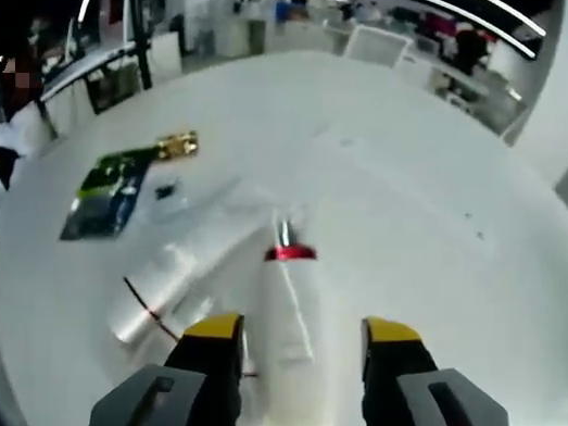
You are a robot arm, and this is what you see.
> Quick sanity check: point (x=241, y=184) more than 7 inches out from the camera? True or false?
true
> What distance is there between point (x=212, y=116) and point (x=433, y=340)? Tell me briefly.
~16.2 inches
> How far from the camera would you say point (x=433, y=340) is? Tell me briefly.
Depth: 5.7 inches.
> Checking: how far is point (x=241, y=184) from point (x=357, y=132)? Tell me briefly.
They're about 8.2 inches apart.
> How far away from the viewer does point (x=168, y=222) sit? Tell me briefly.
Its depth is about 8.1 inches.
